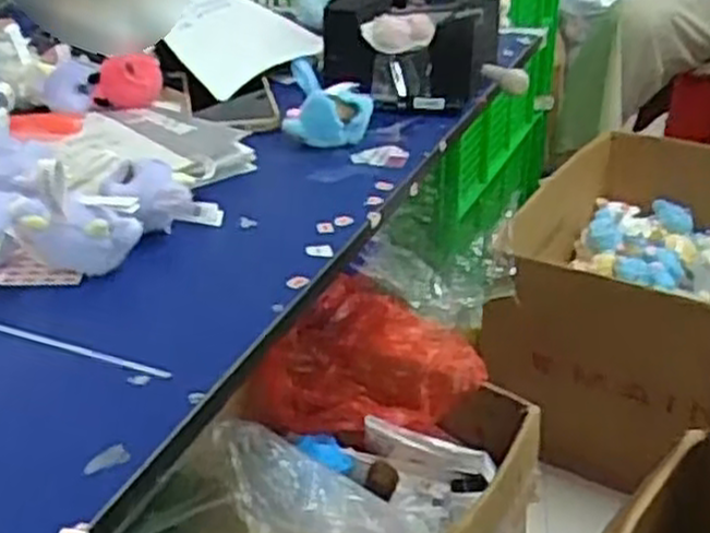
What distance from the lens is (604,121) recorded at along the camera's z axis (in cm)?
158.2

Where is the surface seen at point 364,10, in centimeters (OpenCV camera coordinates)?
(0.9, -24.5, 82.5)

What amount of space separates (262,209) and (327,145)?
0.438 feet

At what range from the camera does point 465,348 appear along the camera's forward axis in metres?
0.964

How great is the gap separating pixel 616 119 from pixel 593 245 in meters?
0.330

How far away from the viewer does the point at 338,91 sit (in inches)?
27.44

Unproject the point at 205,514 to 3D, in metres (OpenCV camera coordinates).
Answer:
(-0.124, 0.205, 0.721)

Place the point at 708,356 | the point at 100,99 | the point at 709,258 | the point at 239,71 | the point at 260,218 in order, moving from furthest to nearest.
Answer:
the point at 709,258, the point at 708,356, the point at 239,71, the point at 100,99, the point at 260,218

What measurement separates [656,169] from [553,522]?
0.608 m

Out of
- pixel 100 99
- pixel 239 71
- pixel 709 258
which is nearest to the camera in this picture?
pixel 100 99

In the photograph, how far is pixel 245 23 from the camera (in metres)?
0.858

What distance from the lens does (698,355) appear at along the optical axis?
1047 millimetres

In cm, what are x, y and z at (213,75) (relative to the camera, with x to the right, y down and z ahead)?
(-15.3, -20.5, 92.3)

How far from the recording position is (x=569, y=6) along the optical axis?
2272mm

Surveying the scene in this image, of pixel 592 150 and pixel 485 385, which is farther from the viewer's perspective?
pixel 592 150

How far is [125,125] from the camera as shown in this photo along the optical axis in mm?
703

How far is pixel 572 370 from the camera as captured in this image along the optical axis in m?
1.061

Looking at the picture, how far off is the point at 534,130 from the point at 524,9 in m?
0.220

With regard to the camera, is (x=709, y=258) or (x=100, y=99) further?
(x=709, y=258)

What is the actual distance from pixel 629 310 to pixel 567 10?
56.48 inches

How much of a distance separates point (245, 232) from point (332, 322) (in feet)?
1.240

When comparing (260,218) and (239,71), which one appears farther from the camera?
(239,71)

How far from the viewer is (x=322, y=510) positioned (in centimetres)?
69.9
